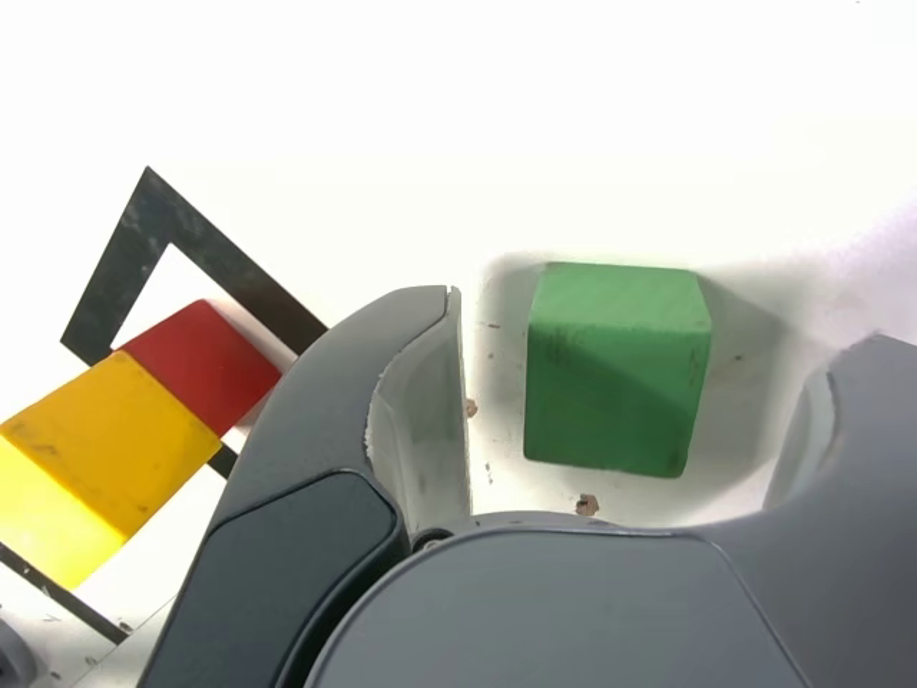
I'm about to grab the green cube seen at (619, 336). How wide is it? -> 3.8 cm
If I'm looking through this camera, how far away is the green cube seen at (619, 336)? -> 12.2 cm
